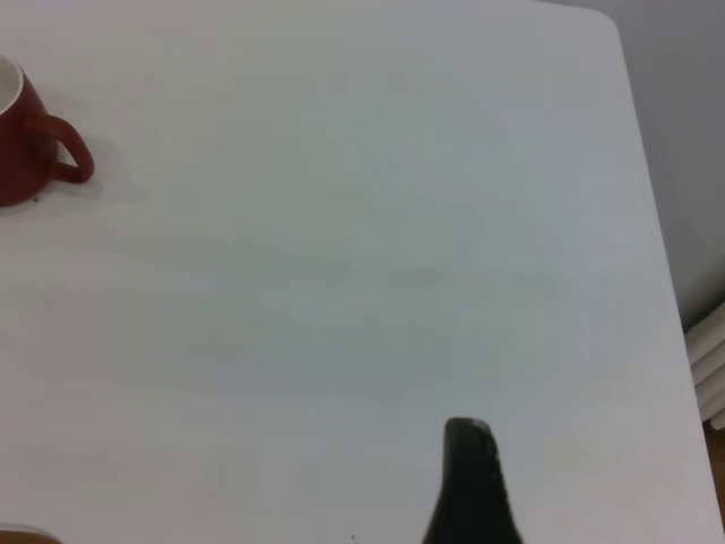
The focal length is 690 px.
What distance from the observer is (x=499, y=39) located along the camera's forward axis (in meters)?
0.690

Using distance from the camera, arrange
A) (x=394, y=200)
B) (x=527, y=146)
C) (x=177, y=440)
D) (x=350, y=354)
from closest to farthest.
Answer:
1. (x=177, y=440)
2. (x=350, y=354)
3. (x=394, y=200)
4. (x=527, y=146)

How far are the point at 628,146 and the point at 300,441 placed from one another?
40.3cm

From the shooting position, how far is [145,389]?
0.474 metres

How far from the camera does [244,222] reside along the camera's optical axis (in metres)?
0.550

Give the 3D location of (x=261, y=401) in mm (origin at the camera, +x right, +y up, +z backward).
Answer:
(-66, -86, -478)

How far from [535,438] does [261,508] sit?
19.4 cm

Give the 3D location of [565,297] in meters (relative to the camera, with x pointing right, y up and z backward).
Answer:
(0.165, -0.016, -0.546)

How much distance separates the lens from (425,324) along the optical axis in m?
0.521

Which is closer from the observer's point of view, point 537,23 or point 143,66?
point 143,66

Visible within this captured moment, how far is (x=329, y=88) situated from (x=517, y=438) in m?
0.350

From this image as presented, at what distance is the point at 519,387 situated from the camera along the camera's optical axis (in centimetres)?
50.3

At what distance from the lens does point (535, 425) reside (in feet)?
1.606

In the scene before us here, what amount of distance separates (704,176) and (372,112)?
0.534 m

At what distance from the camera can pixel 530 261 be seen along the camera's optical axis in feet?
1.837

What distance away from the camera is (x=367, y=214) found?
56.7 centimetres

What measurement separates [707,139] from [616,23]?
0.224 meters

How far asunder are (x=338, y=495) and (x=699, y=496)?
9.76 inches

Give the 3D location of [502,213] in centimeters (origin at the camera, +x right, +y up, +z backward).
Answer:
(12.3, 5.4, -58.2)

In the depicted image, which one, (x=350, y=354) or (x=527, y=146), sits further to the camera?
(x=527, y=146)

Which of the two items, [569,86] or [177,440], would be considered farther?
[569,86]

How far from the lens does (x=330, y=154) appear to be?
594 mm

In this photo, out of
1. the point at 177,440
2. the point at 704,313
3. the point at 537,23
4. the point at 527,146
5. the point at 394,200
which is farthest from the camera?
the point at 704,313
